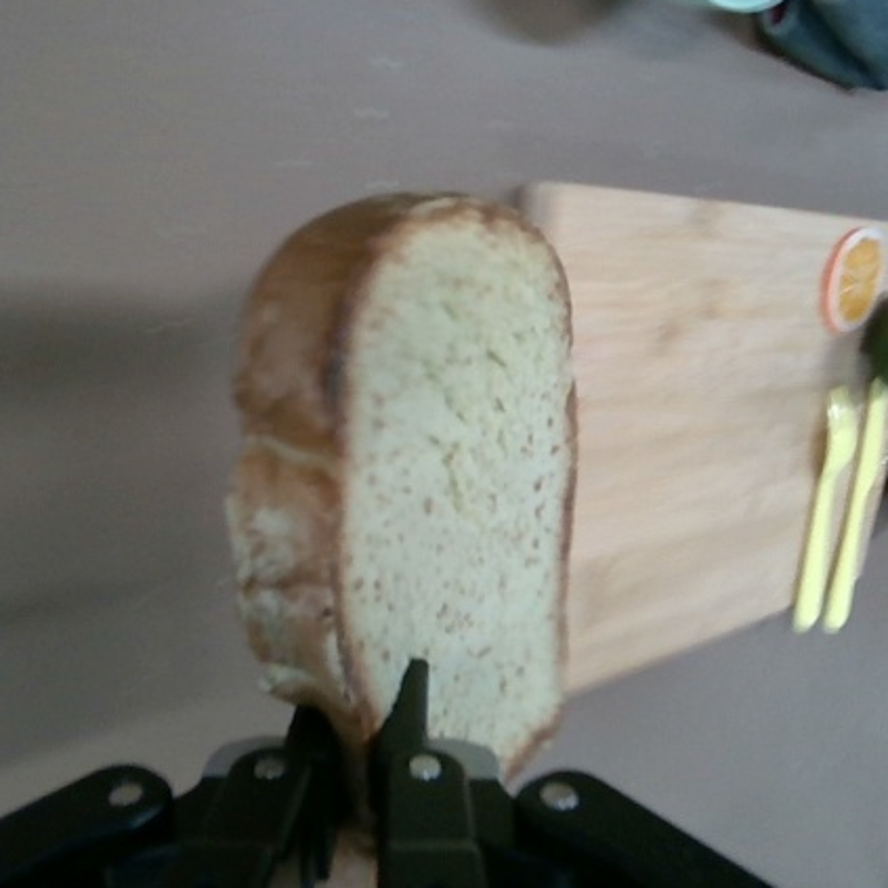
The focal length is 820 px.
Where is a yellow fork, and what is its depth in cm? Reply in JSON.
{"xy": [842, 414], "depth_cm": 46.6}
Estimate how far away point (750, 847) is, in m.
0.60
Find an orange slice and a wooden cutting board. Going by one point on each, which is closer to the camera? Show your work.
Orange slice: at (855, 271), depth ≈ 44.3 cm
Wooden cutting board: at (706, 357), depth ≈ 39.2 cm
Depths: 39.2 < 44.3
Closer to the camera: wooden cutting board
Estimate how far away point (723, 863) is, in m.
0.10
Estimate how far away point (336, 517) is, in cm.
12.7
